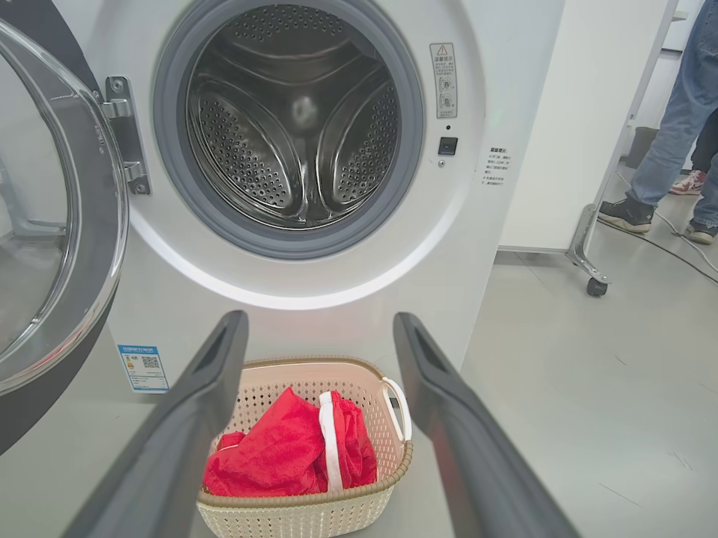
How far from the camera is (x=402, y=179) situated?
0.50 metres

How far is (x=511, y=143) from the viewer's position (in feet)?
1.56

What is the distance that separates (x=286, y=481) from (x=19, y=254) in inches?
15.90

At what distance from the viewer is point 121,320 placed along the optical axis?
0.56m

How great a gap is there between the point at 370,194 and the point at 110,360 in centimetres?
53.6

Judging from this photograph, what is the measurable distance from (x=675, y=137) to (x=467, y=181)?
1.53 m

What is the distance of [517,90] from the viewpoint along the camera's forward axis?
1.472 ft

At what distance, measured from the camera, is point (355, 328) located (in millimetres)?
615

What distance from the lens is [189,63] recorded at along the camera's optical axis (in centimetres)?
42.8

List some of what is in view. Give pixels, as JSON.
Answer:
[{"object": "cable", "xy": [709, 276]}]

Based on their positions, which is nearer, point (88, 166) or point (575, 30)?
point (88, 166)

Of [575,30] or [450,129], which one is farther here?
[575,30]

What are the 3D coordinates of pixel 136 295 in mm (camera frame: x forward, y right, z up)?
(538, -346, -41)

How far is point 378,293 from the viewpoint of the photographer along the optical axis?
578mm

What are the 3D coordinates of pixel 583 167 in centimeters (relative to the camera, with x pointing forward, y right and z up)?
(116.9, 67.9, 30.6)

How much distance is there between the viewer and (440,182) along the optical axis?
50.3 cm

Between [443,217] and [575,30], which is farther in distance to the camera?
[575,30]

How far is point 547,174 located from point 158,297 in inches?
44.90
